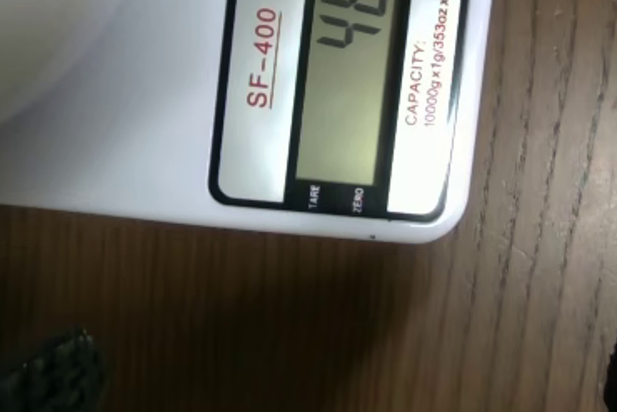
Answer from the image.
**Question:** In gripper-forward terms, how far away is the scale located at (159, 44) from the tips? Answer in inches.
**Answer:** 1.9 in

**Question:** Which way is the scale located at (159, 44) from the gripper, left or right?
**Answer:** Left

